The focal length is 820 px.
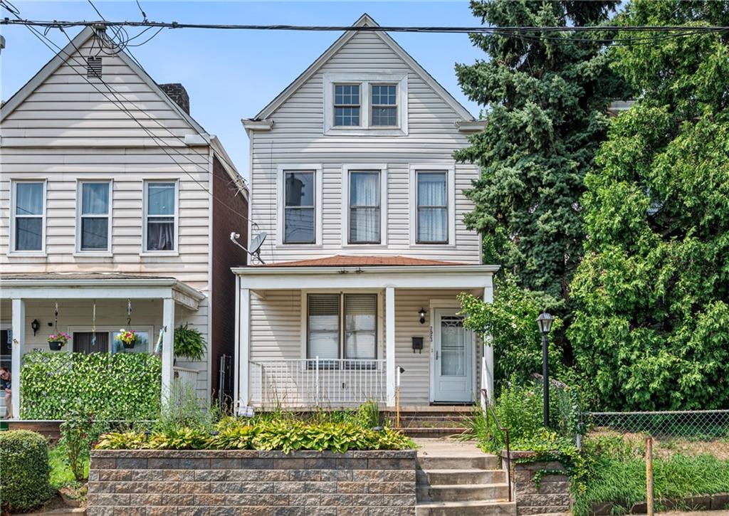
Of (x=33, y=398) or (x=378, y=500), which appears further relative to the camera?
(x=33, y=398)

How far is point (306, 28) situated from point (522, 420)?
6.25 meters

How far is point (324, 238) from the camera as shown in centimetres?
1753

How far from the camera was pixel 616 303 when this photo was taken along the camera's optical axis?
1406 cm

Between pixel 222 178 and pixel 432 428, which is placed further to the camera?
pixel 222 178

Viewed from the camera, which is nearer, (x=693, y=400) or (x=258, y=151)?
(x=693, y=400)

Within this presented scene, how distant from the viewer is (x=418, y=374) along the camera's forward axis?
17.2 meters

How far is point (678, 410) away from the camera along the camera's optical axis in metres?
13.8

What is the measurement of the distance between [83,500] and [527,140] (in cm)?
1013

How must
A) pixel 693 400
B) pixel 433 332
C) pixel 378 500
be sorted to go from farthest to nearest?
pixel 433 332 > pixel 693 400 > pixel 378 500

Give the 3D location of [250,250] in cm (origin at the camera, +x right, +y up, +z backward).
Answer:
(-228, 14, -1648)

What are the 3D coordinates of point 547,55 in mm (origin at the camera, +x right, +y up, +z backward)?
(3581, 3950, -16109)

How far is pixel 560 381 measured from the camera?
44.7ft

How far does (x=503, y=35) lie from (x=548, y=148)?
2337mm

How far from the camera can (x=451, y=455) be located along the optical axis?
468 inches

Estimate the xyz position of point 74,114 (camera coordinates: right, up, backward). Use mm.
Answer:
(-6123, 3020, -17406)

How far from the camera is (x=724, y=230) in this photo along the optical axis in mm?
13977

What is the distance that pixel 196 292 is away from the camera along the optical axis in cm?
1647

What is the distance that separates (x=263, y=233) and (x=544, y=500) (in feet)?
26.7

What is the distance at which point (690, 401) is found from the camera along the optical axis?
13664 mm

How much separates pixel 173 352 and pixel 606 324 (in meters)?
7.69

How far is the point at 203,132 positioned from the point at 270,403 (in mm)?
5839

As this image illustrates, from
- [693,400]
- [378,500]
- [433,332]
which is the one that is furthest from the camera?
[433,332]
